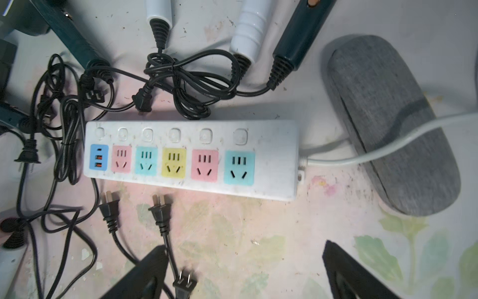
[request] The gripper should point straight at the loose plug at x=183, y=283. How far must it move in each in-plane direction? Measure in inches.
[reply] 3.1 inches to the left / 6.2 inches down
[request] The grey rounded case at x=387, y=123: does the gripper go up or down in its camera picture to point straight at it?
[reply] up
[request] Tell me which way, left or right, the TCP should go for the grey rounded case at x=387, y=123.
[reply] right
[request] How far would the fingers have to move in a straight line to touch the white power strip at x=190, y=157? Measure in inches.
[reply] 5.1 inches
